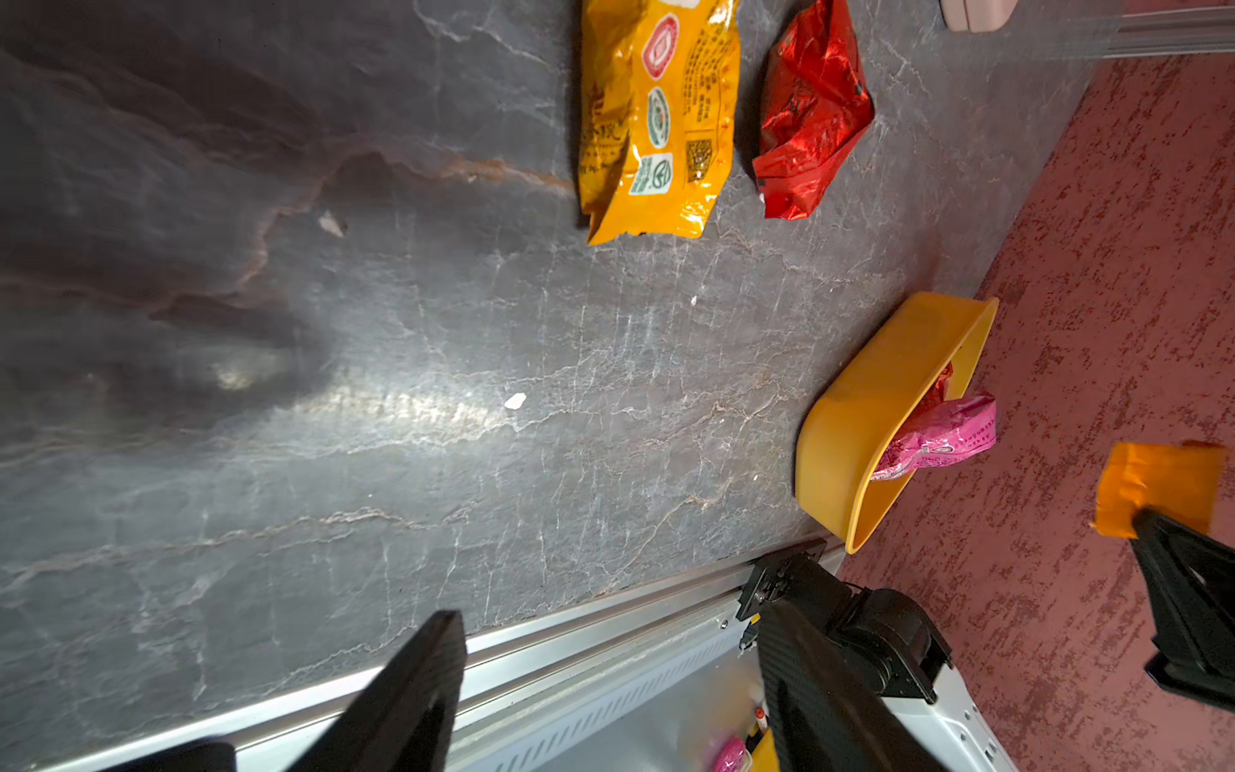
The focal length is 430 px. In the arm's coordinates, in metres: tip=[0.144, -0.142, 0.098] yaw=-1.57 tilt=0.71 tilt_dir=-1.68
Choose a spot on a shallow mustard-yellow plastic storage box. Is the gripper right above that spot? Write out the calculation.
Shallow mustard-yellow plastic storage box: at (936, 328)
Spot straight below the gripper: (449, 430)
Offset right in the picture ≈ 0.399 m
Offset up in the picture ≈ -0.063 m, ignoring height (the point only appears above the landing spot because of the viewpoint)
Picture right, in the arm's axes = (cos(yaw), sin(yaw)) = (cos(-1.57), sin(-1.57)) = (0.001, -1.000)
Picture up, in the arm's axes = (-sin(yaw), cos(yaw)) = (1.000, 0.001)
Move = offset right · picture right + offset up · picture up = 0.399 · (0.001, -1.000) + (-0.063) · (1.000, 0.001) = (-0.063, -0.399) m
Target = tip + move = (0.144, -0.142) + (-0.063, -0.399) = (0.081, -0.541) m
Length of the move = √((-0.063)² + (-0.399)²) = 0.404 m
Lined up (within 0.02 m)? 0.404 ≥ 0.02, so no
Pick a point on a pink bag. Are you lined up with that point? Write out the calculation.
Pink bag: at (949, 432)
Spot straight below the gripper: (449, 430)
Offset right in the picture ≈ 0.328 m
Offset up in the picture ≈ -0.107 m
Picture right, in the arm's axes = (cos(yaw), sin(yaw)) = (cos(-1.57), sin(-1.57)) = (0.001, -1.000)
Picture up, in the arm's axes = (-sin(yaw), cos(yaw)) = (1.000, 0.001)
Move = offset right · picture right + offset up · picture up = 0.328 · (0.001, -1.000) + (-0.107) · (1.000, 0.001) = (-0.107, -0.328) m
Target = tip + move = (0.144, -0.142) + (-0.107, -0.328) = (0.037, -0.470) m
Length of the move = √((-0.107)² + (-0.328)²) = 0.345 m
Lined up (within 0.02 m)? 0.345 ≥ 0.02, so no
